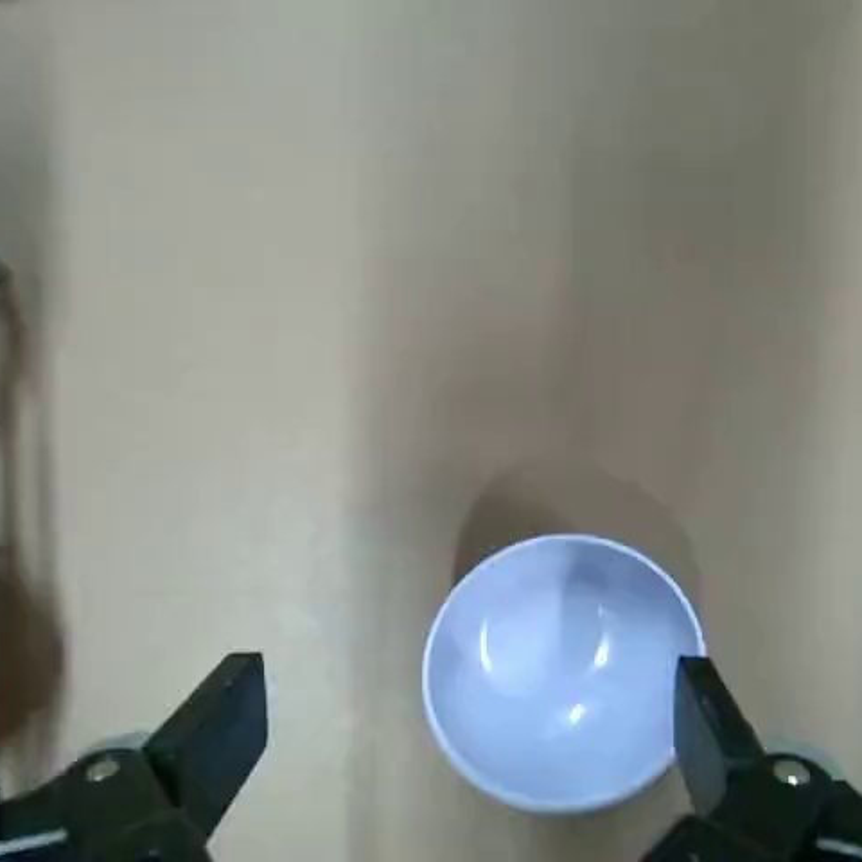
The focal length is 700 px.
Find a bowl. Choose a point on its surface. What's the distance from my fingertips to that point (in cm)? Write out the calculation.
Where the fingertips would meet: at (474, 667), depth ≈ 15.6 cm
Bowl: at (554, 647), depth ≈ 37.6 cm
Forward = object depth − fingertip depth = 37.6 − 15.6 = 22.0 cm
Right of the fingertips ≈ 3.1 cm
Down from the fingertips ≈ 6.1 cm
Distance = √(forward² + right² + down²) = √(22.0² + 3.1² + 6.1²) = 23.0 cm
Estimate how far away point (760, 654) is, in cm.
39.7
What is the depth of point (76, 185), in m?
0.352
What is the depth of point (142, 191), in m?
0.355
